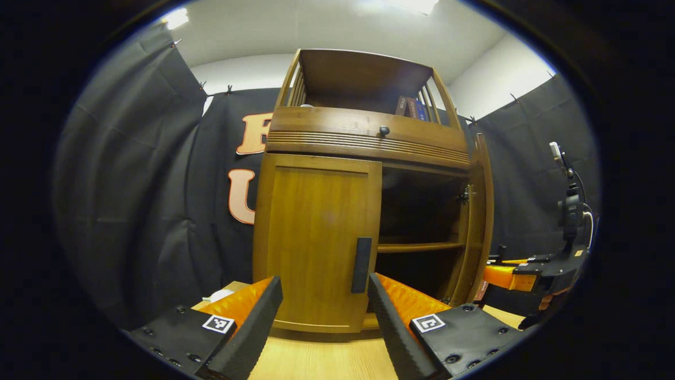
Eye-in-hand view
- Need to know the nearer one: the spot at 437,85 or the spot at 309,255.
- The spot at 309,255
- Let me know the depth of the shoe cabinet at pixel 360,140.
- 43.1 cm
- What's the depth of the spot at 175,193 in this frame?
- 70.0 cm
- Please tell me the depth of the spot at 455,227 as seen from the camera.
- 47.7 cm
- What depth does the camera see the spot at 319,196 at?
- 40.5 cm
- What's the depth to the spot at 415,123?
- 45.4 cm
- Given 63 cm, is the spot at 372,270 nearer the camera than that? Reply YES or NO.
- YES
